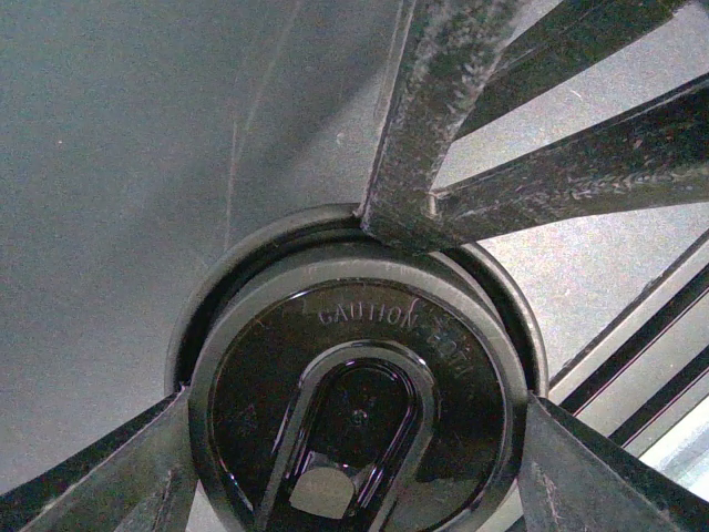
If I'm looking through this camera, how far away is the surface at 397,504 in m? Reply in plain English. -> Approximately 0.093 m.
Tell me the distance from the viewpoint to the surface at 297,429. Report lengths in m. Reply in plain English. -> Around 0.088 m.
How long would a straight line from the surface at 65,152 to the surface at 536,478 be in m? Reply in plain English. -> Roughly 0.206 m.
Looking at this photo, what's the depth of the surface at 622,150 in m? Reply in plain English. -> Approximately 0.062 m.
